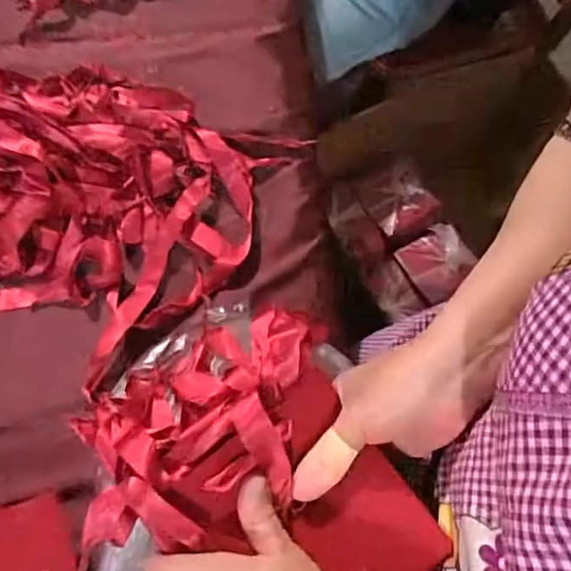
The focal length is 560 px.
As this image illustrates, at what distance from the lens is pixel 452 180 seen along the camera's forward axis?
1166mm

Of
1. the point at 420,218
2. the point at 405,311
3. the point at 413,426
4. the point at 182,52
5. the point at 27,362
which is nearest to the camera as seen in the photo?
the point at 413,426

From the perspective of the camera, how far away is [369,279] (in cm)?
106.4

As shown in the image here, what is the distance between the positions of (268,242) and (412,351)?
24.5 cm

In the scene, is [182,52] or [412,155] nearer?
[182,52]

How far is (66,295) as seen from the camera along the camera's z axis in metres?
0.531

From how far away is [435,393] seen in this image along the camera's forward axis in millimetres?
332

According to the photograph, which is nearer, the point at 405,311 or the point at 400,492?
the point at 400,492

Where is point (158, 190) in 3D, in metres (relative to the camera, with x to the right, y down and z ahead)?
(-0.125, -0.093, 0.546)

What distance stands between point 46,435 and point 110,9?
0.492 m

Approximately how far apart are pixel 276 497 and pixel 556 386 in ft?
0.646

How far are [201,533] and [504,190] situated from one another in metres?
1.050

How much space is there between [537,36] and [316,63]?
45.5 cm

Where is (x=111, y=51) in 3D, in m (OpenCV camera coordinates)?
(-0.198, -0.266, 0.627)

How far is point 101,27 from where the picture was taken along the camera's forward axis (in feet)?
2.112

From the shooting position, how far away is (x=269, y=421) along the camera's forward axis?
342mm

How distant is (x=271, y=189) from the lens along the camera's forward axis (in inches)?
22.70

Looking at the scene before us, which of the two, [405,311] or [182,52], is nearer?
[182,52]

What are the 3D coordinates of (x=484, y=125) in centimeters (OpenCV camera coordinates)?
(40.2, -32.2, 112.9)

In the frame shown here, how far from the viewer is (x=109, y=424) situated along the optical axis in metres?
0.366

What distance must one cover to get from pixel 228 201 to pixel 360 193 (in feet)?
2.048

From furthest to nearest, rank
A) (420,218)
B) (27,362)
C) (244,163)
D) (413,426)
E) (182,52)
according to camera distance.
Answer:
(420,218), (182,52), (244,163), (27,362), (413,426)

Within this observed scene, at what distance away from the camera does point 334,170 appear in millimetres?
1113
